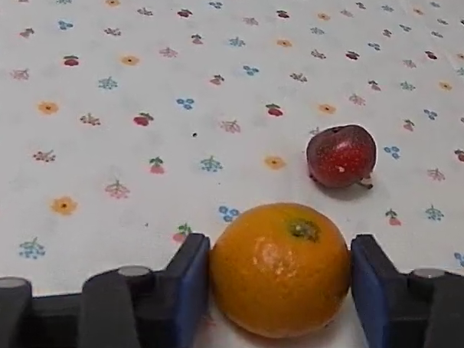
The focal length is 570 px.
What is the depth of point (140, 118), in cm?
21.7
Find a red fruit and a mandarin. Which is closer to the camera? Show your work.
Red fruit: at (341, 155), depth: about 20.4 cm
Mandarin: at (280, 268), depth: about 13.7 cm
Comparison: 13.7 < 20.4
Closer to the camera: mandarin
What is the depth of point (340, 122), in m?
0.251
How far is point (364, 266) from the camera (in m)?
0.132
